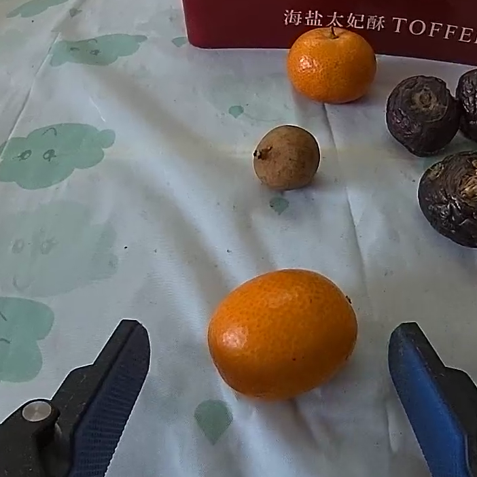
1. Dragging both straight at the camera, does the smooth orange seen at (283, 331) reach it after the small brownish fruit seen at (286, 157)?
no
2. If this photo were converted to a disparity image with closer points shown lighter, which would be lighter, the smooth orange seen at (283, 331) or the small brownish fruit seen at (286, 157)?
the smooth orange
